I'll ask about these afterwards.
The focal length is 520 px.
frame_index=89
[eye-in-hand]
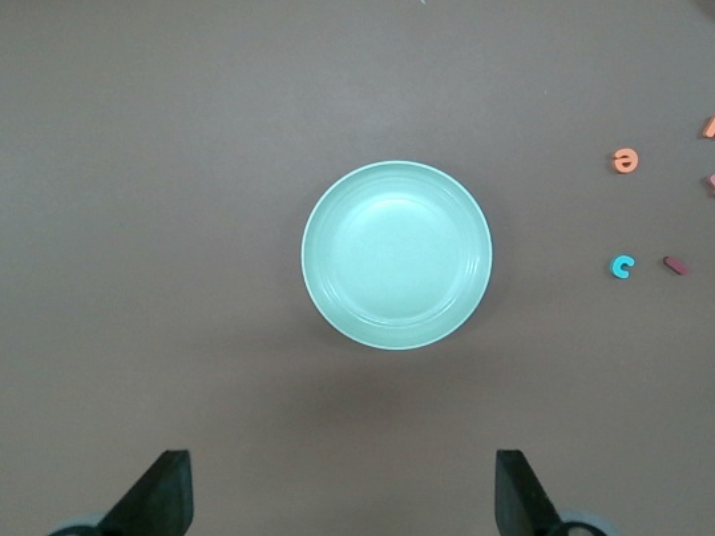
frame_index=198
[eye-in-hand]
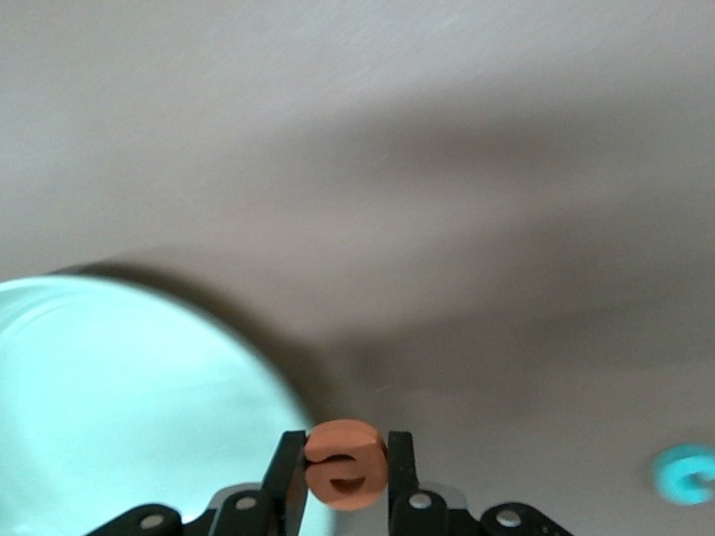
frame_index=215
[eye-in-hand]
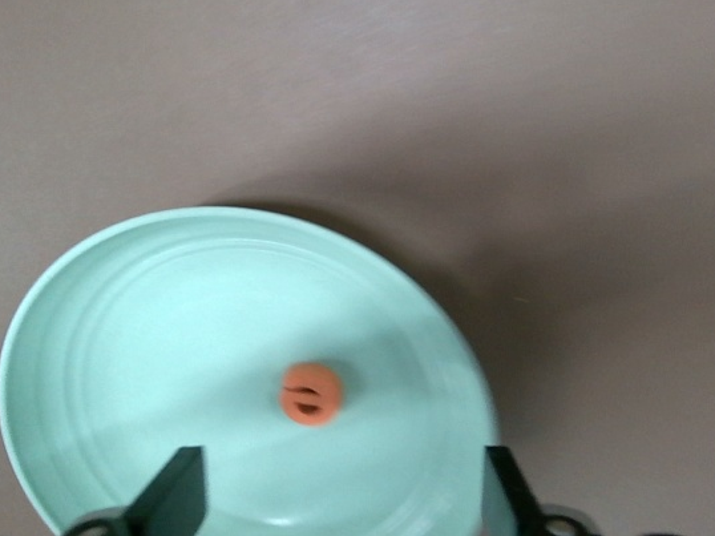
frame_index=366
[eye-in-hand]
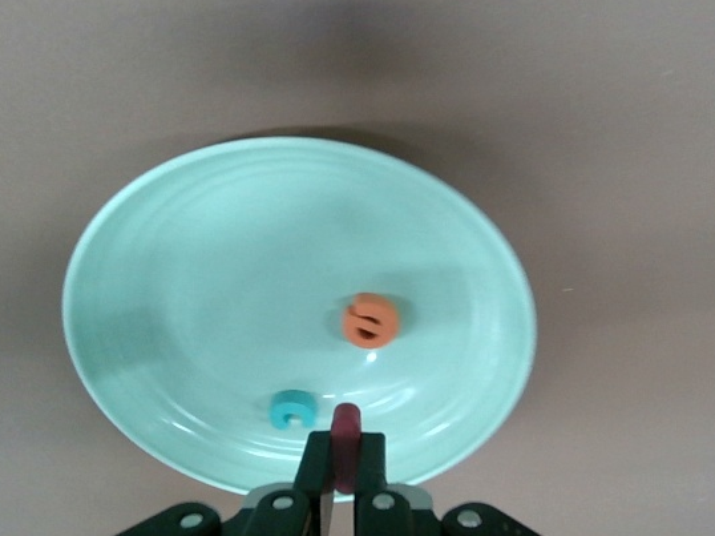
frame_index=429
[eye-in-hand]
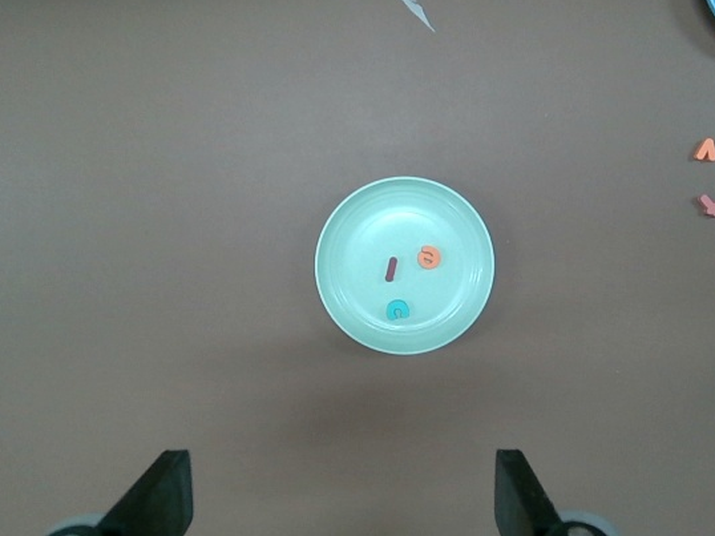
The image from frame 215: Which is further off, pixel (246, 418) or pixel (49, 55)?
pixel (246, 418)
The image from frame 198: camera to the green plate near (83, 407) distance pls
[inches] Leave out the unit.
9.8
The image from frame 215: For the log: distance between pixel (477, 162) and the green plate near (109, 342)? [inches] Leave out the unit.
6.5
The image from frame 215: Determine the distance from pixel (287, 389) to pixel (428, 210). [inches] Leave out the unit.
3.6
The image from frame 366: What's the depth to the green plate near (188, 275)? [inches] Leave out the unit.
8.9
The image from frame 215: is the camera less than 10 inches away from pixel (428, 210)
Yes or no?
yes
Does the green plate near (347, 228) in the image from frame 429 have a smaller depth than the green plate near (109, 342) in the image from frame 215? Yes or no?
no
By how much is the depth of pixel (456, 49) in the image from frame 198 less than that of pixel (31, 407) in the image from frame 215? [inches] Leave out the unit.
1.7
